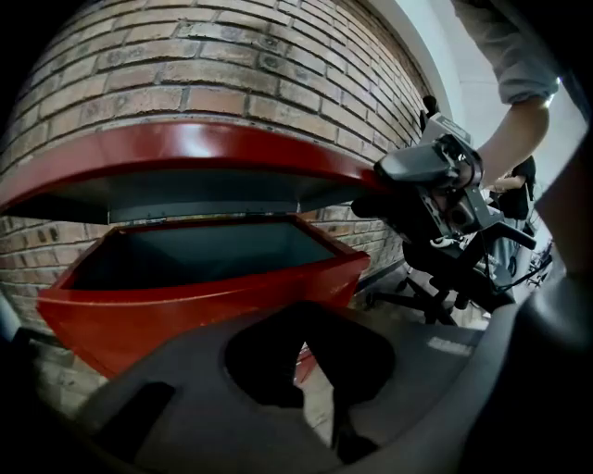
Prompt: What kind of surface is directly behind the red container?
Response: A brick wall

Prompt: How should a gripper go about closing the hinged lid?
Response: Push the raised lid down slowly from its front edge, keeping the fingers clear of the rim as it shuts.

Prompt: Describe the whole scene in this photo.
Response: A wide-angle view from a gripper shows a red container with its lid open and a dark grey interior, set against a brick wall. On the right, a person's arm is beside a dark mechanical device, with what looks like a wheeled chair base on the floor behind it. The gripper's dark parts fill the bottom of the view.

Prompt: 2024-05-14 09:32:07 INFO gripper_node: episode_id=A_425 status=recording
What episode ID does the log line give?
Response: A_425

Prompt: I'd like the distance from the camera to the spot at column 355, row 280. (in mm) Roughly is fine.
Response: Approx. 153 mm.

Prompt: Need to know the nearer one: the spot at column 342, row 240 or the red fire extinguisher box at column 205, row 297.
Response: The red fire extinguisher box at column 205, row 297.

